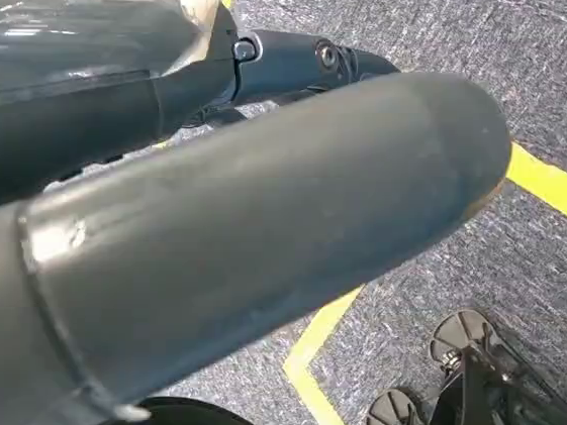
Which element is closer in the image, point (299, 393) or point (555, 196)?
point (555, 196)

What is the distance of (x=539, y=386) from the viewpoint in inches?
16.79

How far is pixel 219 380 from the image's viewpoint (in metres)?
0.834

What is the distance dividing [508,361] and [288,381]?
1.190ft

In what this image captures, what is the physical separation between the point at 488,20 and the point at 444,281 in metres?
0.313

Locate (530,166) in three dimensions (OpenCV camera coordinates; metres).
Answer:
(0.267, -0.050, 0.451)

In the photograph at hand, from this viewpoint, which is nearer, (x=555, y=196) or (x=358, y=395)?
(x=555, y=196)

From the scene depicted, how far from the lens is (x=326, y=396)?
641 mm

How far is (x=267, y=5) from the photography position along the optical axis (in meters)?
0.787

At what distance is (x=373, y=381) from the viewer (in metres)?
0.581

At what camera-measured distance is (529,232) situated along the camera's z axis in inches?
17.60

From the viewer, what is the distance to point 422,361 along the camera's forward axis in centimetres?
53.0

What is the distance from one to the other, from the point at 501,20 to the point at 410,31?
4.80 inches

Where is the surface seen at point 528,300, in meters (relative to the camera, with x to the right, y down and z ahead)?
(0.261, 0.094, 0.444)

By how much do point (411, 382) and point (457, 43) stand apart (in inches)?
16.85

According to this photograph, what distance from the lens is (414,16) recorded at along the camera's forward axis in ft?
1.849

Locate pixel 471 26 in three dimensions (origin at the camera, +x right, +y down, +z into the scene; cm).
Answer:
(22.7, -22.4, 50.5)

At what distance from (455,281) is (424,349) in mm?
97

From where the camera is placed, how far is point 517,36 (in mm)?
465

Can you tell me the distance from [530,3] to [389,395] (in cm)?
49.6
